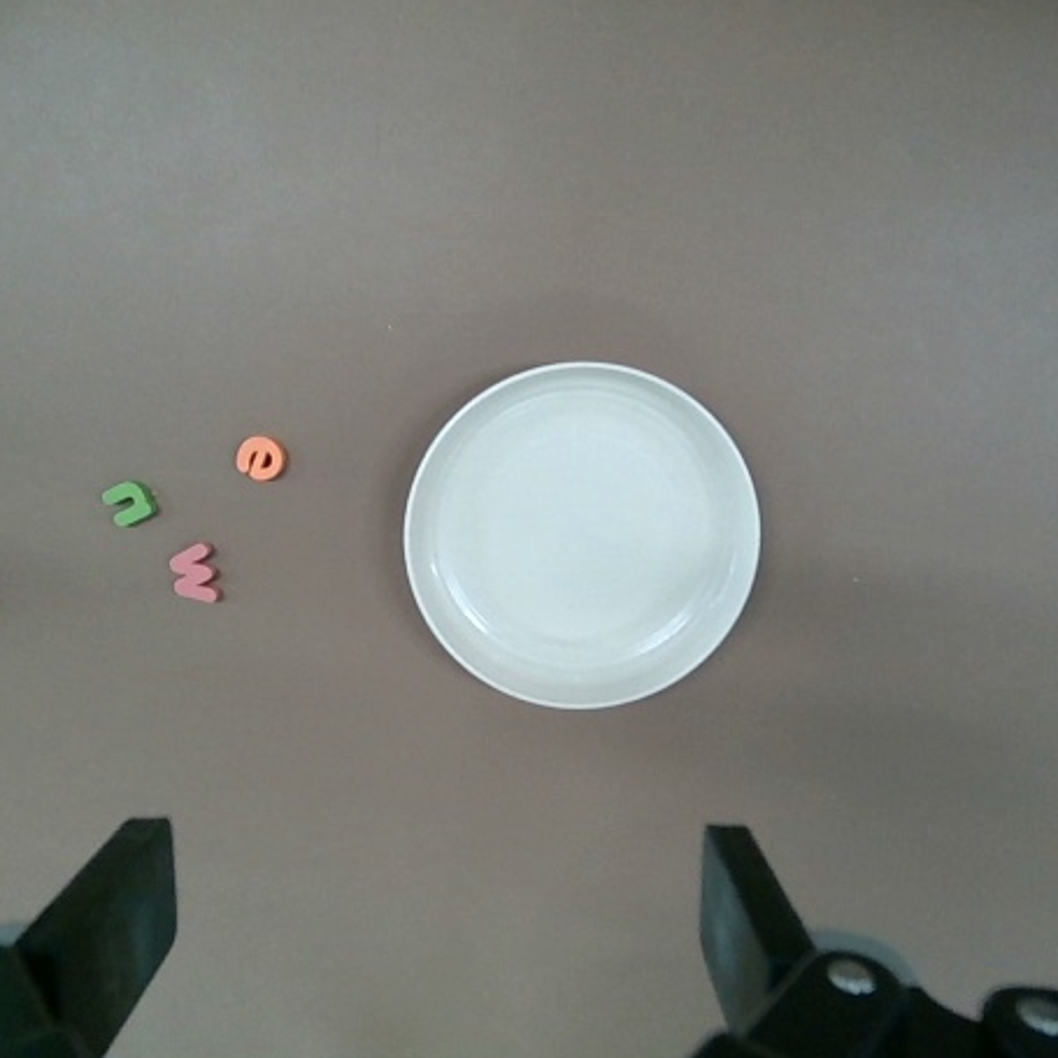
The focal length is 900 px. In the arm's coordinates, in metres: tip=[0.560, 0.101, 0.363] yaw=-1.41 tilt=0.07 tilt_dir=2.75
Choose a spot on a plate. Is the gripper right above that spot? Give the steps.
Plate: pixel (580, 538)
Where the gripper would land: (503, 512)
Gap right in the image ≈ 0.045 m
Gap up in the image ≈ -0.015 m
Image right, in the arm's axes = (cos(yaw), sin(yaw)) = (cos(-1.41), sin(-1.41)) = (0.160, -0.987)
Image up, in the arm's axes = (-sin(yaw), cos(yaw)) = (0.987, 0.160)
Move = gap right × image right + gap up × image up = 0.045 × (0.160, -0.987) + (-0.015) × (0.987, 0.160) = (-0.008, -0.047) m
New position = tip + move = (0.560, 0.101) + (-0.008, -0.047) = (0.552, 0.054) m
Distance to move = √((-0.008)² + (-0.047)²) = 0.048 m
Lined up (within 0.02 m)? 0.048 ≥ 0.02, so no
